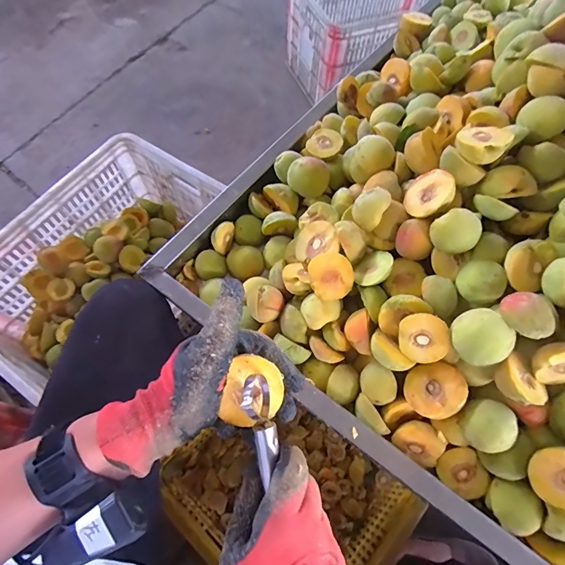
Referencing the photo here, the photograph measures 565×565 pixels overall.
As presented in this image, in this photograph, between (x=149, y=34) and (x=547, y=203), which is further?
(x=149, y=34)

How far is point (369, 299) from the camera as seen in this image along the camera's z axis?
0.474 meters

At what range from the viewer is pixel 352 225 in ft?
1.594

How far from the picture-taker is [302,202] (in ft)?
2.014

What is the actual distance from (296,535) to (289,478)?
3.4 cm

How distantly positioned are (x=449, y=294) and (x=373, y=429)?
186 millimetres

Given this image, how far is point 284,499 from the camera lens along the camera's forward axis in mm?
265

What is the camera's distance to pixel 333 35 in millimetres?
1065

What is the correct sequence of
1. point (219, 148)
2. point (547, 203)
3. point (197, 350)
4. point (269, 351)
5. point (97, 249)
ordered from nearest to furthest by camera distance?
1. point (197, 350)
2. point (269, 351)
3. point (547, 203)
4. point (97, 249)
5. point (219, 148)

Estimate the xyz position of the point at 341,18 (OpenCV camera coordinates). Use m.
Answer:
(0.209, -0.936, 1.345)

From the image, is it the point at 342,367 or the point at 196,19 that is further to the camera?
the point at 196,19

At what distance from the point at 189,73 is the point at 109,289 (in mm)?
1168

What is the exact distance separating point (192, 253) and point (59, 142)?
958 millimetres

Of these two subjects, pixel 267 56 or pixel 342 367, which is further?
pixel 267 56

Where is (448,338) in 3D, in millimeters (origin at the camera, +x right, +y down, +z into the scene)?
(186, 63, 425)

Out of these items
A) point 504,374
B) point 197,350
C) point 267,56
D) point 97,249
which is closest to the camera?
point 197,350

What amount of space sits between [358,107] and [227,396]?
57.4cm

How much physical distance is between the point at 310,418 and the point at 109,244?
1.977 ft

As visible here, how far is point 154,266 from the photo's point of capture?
1.748 feet

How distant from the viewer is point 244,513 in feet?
0.932

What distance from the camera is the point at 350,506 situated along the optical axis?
2.414ft

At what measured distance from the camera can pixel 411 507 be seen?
57.3 cm

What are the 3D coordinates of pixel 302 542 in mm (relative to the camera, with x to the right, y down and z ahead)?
(13, 174, 254)
